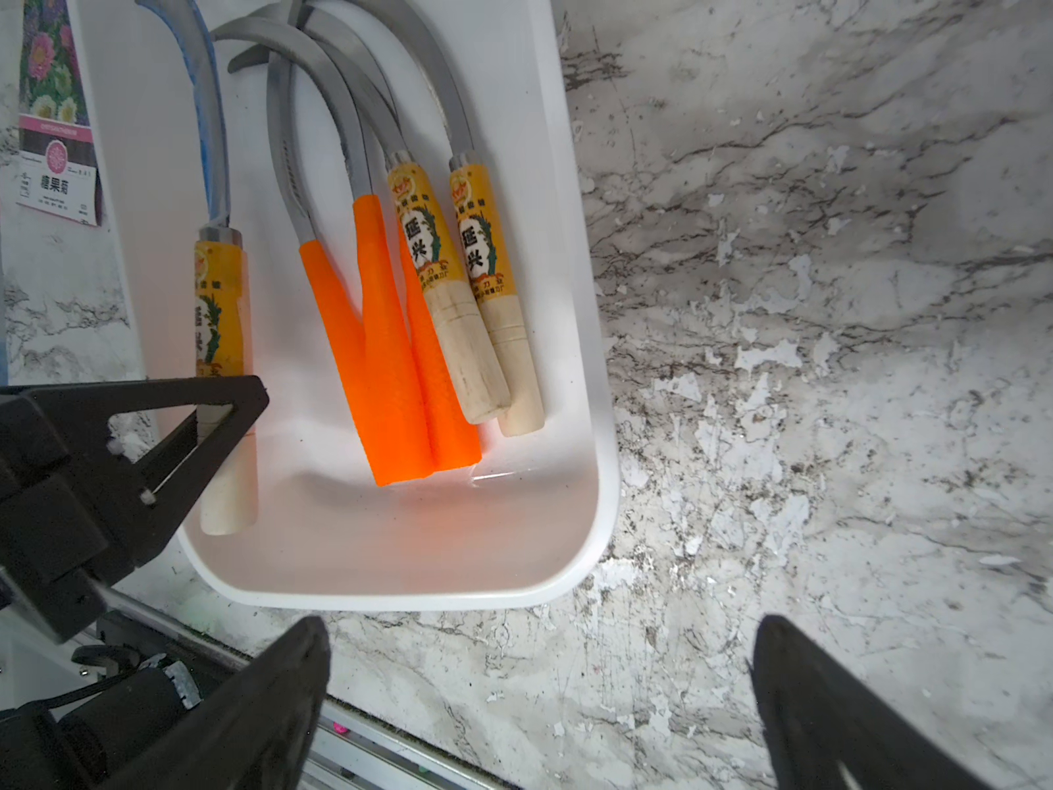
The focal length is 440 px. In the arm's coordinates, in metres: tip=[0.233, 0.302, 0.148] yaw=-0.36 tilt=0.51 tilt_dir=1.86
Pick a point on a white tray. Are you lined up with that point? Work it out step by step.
White tray: at (493, 536)
Going straight down, the gripper lands at: (594, 528)
Offset right in the image ≈ -0.056 m
Offset up in the image ≈ -0.023 m
Image right, in the arm's axes = (cos(yaw), sin(yaw)) = (cos(-0.36), sin(-0.36)) = (0.936, -0.352)
Image up, in the arm's axes = (-sin(yaw), cos(yaw)) = (0.352, 0.936)
Move = offset right × image right + offset up × image up = -0.056 × (0.936, -0.352) + (-0.023) × (0.352, 0.936) = (-0.061, -0.002) m
Target = tip + move = (0.233, 0.302) + (-0.061, -0.002) = (0.172, 0.300) m
Distance to move = √((-0.061)² + (-0.002)²) = 0.061 m
Lined up (within 0.02 m)? 0.061 ≥ 0.02, so no
